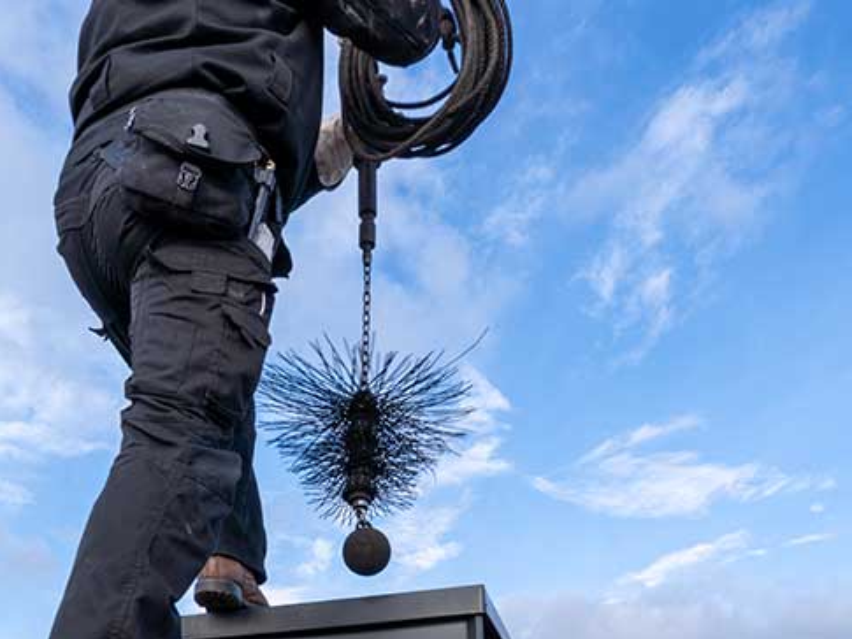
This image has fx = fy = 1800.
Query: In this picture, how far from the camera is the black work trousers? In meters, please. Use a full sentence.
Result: The camera depth at the black work trousers is 2.26 m.
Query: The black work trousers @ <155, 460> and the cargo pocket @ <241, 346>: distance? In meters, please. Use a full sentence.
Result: As the crow flies, the black work trousers @ <155, 460> to the cargo pocket @ <241, 346> is 0.20 m.
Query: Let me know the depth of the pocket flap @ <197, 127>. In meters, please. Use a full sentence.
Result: By my estimate, the pocket flap @ <197, 127> is 2.33 m from the camera.
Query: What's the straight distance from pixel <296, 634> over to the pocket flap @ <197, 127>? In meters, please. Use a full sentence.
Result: As the crow flies, pixel <296, 634> to the pocket flap @ <197, 127> is 0.91 m.
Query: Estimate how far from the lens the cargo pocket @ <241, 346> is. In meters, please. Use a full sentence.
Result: The estimated depth of the cargo pocket @ <241, 346> from the camera is 2.35 m.
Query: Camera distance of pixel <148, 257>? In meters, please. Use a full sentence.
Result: From the lens, pixel <148, 257> is about 2.40 m away.
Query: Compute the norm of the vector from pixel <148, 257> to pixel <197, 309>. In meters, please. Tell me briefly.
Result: Straight-line distance, pixel <148, 257> to pixel <197, 309>: 0.12 m.
